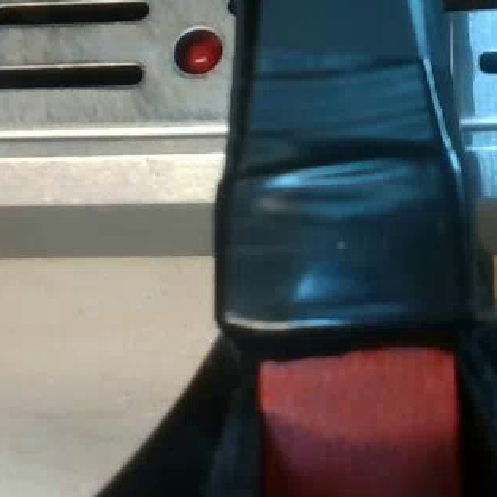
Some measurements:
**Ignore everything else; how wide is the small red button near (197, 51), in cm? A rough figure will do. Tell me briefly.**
The true width of the small red button near (197, 51) is 1 cm.

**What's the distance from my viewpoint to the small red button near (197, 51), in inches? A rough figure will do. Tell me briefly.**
In camera coordinates, the small red button near (197, 51) has a depth of 8 in.

